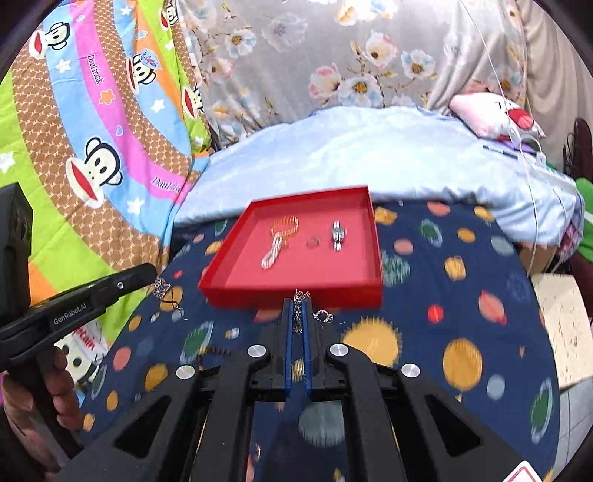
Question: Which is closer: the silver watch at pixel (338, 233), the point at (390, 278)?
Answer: The point at (390, 278)

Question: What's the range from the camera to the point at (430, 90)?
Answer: 77.0 centimetres

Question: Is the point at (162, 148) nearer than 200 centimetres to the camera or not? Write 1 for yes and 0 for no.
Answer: 1

